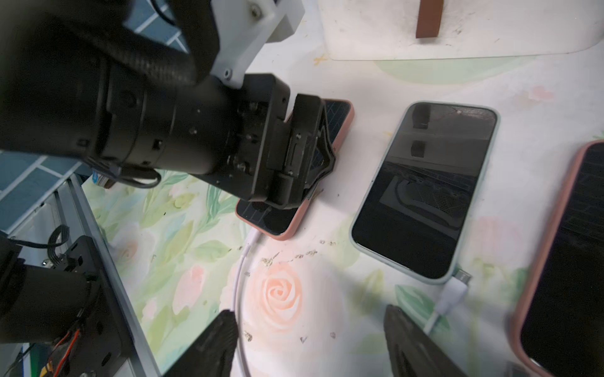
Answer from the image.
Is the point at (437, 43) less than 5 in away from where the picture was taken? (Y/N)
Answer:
N
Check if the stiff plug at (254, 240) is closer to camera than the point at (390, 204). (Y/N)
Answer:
N
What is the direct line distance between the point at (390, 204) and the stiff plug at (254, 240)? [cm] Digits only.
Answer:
13.0
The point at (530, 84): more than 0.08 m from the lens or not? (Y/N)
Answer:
Y
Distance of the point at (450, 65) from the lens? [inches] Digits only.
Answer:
9.0
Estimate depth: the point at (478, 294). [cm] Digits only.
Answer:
13.6
